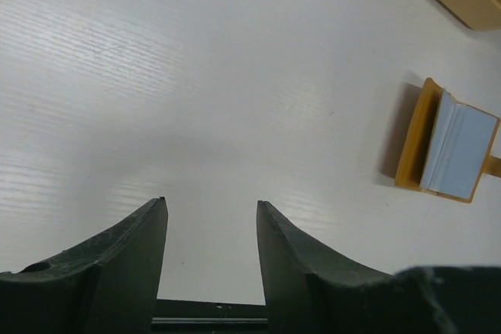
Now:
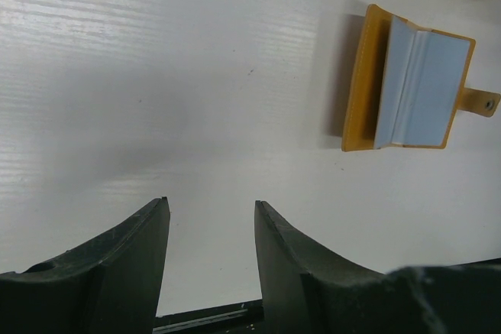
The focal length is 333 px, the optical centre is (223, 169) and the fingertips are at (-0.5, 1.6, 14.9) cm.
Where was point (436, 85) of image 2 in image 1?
[468, 148]
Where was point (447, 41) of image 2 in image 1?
[479, 115]
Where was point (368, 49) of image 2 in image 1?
[422, 110]
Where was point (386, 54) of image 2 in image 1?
[436, 116]
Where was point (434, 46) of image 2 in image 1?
[468, 117]
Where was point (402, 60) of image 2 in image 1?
[443, 124]
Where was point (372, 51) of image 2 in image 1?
[425, 112]
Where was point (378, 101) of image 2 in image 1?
[425, 151]
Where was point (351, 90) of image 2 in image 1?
[406, 139]
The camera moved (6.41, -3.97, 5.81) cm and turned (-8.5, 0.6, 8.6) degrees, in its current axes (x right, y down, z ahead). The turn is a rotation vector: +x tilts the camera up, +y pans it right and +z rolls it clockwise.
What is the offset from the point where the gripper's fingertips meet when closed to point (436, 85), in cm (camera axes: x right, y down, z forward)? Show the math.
Same point in image 1: (468, 148)
Lens distortion: small, but there's too little parallax to triangulate reliably
Depth by eye ≈ 28.9 cm
Right of the camera ≈ 18.8 cm
Down from the camera ≈ -7.4 cm
From the fingertips = (right, down, depth) - fingertips = (18.8, -7.4, 28.9) - (-0.5, 1.6, 14.9) = (19.3, -9.0, 14.0) cm
If I closed now, would that point be between the fingertips? no
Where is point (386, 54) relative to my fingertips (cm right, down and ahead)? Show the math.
Same point in image 1: (436, 116)
Lens distortion: small
With the camera's turn undone = (436, 116) rotated by (8.5, -0.6, -8.6) degrees = (426, 32)
Disparity in x = 426 - 386 = 40 px
Pixels from centre = 426 - 223 = 203 px
Depth = (focal length × move right - pixels from centre × move ahead) / disparity = (333 × 6.41 - 203 × 5.81) / 40 = (2134.53 - 1179.43) / 40 = 955.1 / 40 = 23.9 cm
Right of the camera ≈ 11.9 cm
Down from the camera ≈ -8.3 cm
From the fingertips = (right, down, depth) - fingertips = (11.9, -8.3, 23.9) - (-0.5, 1.6, 14.9) = (12.4, -9.9, 9.0) cm
If I closed now, would that point be between the fingertips? no
